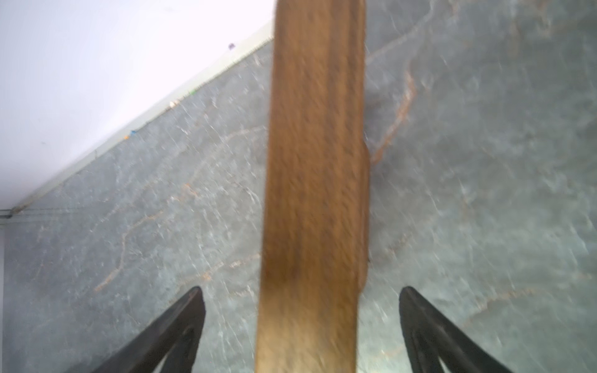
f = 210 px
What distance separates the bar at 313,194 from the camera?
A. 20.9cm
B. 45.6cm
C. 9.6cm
C

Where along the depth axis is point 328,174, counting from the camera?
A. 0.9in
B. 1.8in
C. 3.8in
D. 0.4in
C

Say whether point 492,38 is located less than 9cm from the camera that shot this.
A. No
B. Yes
A

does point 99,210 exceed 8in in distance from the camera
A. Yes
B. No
A

